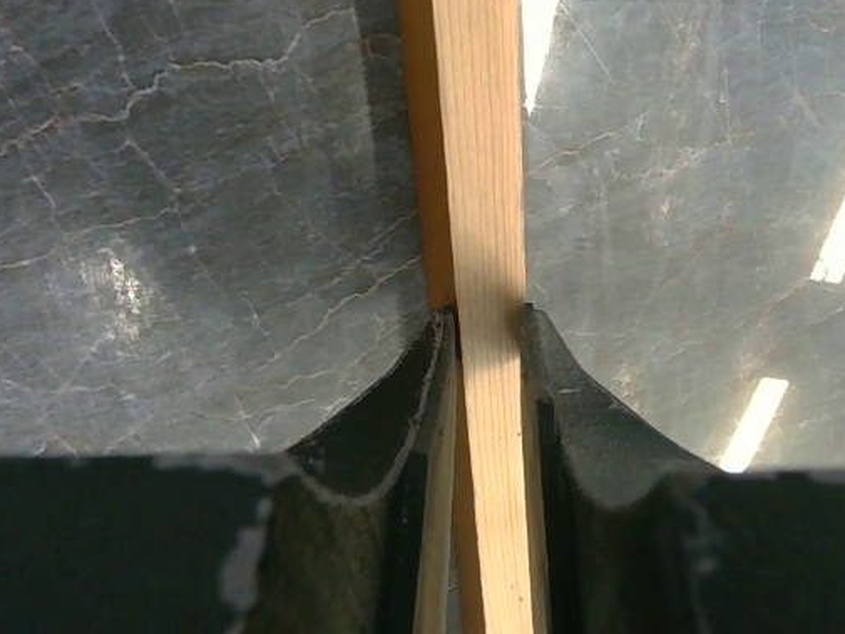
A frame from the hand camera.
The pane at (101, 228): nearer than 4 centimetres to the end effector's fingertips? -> No
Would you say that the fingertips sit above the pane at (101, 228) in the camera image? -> No
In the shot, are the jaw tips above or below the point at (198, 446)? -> Above
